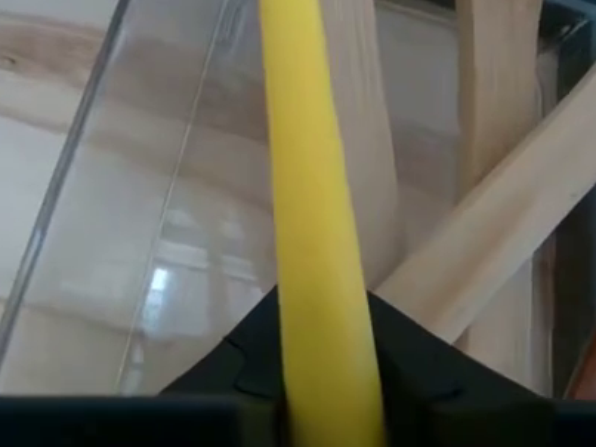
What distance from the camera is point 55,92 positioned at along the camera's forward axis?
0.563 feet

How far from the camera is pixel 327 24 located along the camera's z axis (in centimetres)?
10.9

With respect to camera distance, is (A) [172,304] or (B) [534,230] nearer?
(B) [534,230]

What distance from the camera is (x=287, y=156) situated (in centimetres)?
7.5

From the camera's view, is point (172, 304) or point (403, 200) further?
point (403, 200)

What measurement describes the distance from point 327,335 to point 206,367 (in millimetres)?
17

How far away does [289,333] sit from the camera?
2.69 inches

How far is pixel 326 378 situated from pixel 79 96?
0.153m

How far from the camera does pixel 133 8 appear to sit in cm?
18.9

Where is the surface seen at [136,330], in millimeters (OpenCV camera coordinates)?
(-53, 35, 154)

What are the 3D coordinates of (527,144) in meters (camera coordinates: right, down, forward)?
(0.054, -0.019, 0.116)

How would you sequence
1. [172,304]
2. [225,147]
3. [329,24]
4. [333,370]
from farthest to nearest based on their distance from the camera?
[225,147]
[172,304]
[329,24]
[333,370]

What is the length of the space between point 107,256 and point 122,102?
0.059 metres

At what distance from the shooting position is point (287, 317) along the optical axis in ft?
0.226

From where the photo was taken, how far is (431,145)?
199 mm

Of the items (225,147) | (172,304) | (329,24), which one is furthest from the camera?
(225,147)

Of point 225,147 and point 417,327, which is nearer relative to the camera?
point 417,327

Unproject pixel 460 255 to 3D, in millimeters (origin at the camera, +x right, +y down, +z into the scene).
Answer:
(38, 7, 114)

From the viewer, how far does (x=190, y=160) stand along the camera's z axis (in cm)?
17.5

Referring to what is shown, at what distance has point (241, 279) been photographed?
16.5 cm

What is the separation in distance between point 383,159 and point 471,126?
0.084 ft

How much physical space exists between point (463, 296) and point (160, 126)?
122 millimetres
